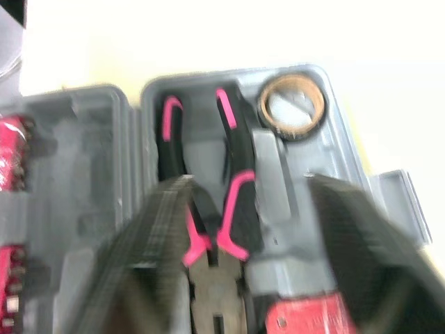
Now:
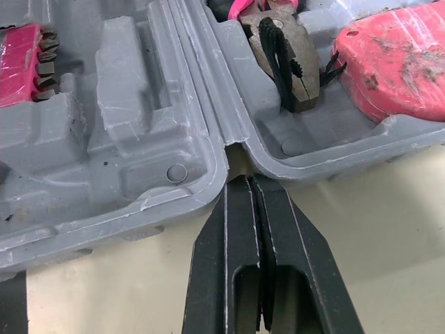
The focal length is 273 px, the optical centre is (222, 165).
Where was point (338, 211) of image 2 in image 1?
out of view
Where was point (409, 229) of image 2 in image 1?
out of view
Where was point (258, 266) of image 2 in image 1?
on the gripper
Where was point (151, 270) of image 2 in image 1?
out of view
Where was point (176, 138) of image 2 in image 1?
out of view
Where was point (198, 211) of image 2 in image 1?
out of view
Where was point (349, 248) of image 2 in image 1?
out of view
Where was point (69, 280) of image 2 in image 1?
out of view
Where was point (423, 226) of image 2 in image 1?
out of view
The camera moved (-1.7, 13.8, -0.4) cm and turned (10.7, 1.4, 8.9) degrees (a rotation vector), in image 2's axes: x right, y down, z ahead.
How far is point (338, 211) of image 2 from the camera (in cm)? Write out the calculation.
Same point in image 1: out of view, so can't triangulate
Depth ≈ 10.2 cm
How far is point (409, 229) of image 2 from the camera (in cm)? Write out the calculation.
Same point in image 1: out of view, so can't triangulate
Depth ≈ 10.0 cm
